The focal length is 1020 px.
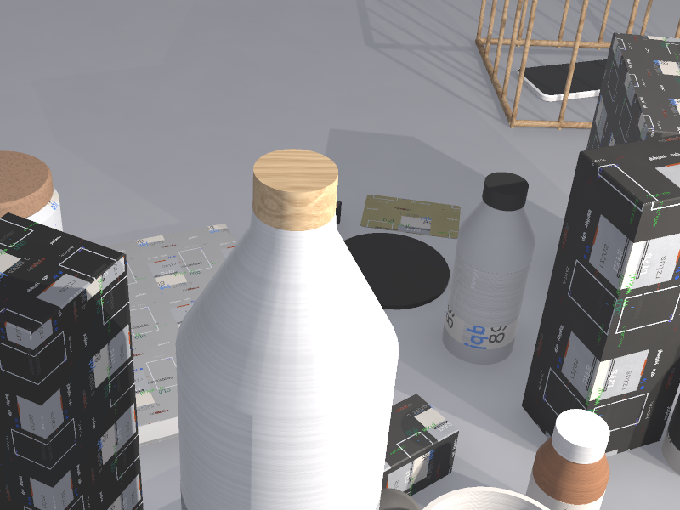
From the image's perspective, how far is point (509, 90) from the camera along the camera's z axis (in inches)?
44.88

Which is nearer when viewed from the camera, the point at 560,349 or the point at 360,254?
the point at 560,349

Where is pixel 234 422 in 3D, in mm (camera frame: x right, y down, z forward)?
(-39, 62, 376)

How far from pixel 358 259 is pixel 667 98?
0.285m

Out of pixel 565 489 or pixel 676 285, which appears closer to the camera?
pixel 565 489

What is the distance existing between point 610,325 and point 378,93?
1.845 ft

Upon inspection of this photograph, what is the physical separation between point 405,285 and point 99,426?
36.7cm

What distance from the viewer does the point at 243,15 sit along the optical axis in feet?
4.148

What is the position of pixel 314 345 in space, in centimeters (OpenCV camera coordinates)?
(-0.9, 3.2, 36.8)

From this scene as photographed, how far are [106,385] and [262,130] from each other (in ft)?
1.844

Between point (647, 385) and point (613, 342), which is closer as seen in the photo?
point (613, 342)

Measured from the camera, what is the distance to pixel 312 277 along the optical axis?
365 millimetres

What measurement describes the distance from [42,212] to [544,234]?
1.479ft

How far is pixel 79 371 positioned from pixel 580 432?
27.5 cm

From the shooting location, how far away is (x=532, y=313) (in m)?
0.812

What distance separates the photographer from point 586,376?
640 mm

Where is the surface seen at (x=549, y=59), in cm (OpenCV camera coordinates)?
(24.9, -23.3, 121.7)

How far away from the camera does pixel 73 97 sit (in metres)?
1.060

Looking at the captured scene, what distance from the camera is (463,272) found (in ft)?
2.370

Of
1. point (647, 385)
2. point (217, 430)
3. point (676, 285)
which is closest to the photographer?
point (217, 430)

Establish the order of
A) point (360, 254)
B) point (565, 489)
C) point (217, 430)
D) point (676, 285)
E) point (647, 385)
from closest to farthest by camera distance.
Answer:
point (217, 430) < point (565, 489) < point (676, 285) < point (647, 385) < point (360, 254)

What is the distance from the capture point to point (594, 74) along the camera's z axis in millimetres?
1170

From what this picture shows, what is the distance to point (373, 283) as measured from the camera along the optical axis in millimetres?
823
